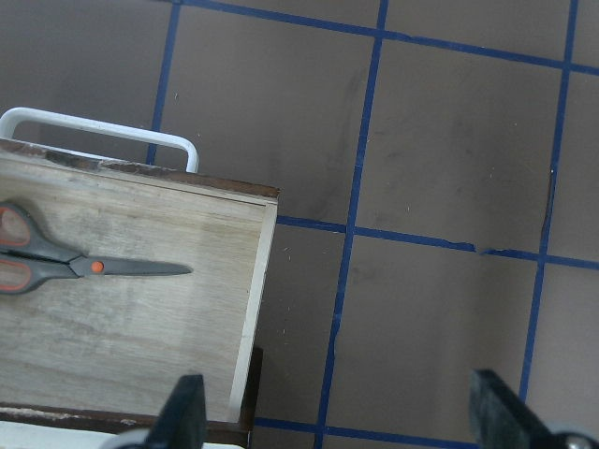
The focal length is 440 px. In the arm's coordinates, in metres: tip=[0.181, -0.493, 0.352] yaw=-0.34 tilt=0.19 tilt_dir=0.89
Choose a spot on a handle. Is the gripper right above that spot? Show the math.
Handle: at (13, 116)
Spot straight below the gripper: (296, 297)
Offset right in the picture: about -0.237 m
Offset up in the picture: about 0.169 m
Picture right, in the arm's axes = (cos(yaw), sin(yaw)) = (cos(-0.34), sin(-0.34)) = (0.943, -0.333)
Picture up, in the arm's axes = (-sin(yaw), cos(yaw)) = (0.333, 0.943)
Move = offset right * picture right + offset up * picture up = -0.237 * (0.943, -0.333) + 0.169 * (0.333, 0.943) = (-0.167, 0.238) m
Goal = tip + move = (0.181, -0.493) + (-0.167, 0.238) = (0.014, -0.255) m
Length of the move = sqrt((-0.167)^2 + 0.238^2) = 0.291 m
Lined up (within 0.02 m)? 0.291 >= 0.02, so no
